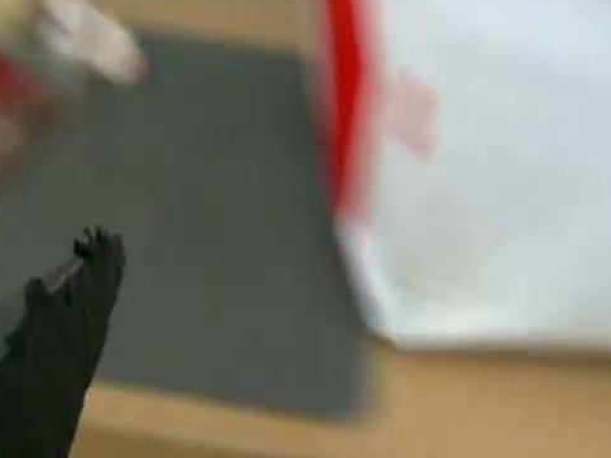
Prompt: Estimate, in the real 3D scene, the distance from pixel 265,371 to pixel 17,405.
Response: around 176 millimetres

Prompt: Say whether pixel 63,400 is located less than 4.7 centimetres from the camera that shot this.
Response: no

